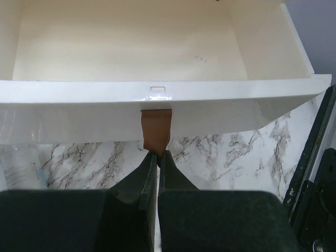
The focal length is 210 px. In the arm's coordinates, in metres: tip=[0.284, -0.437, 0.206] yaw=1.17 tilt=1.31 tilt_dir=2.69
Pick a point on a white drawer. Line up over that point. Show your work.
White drawer: at (158, 100)
Spot straight below the gripper: (160, 154)
Error right in the picture ~ -0.007 m
Error up in the picture ~ 0.020 m
Picture right, in the arm's axes = (cos(yaw), sin(yaw)) = (cos(1.17), sin(1.17)) = (0.390, 0.921)
Picture up, in the arm's axes = (-sin(yaw), cos(yaw)) = (-0.921, 0.390)
Move = error right * picture right + error up * picture up = -0.007 * (0.390, 0.921) + 0.020 * (-0.921, 0.390) = (-0.021, 0.001) m
New position = tip + move = (0.284, -0.437) + (-0.021, 0.001) = (0.263, -0.436) m
Distance to move = sqrt((-0.021)**2 + 0.001**2) = 0.021 m
Lined up before the move (within 0.02 m)? 0.021 >= 0.02, so no
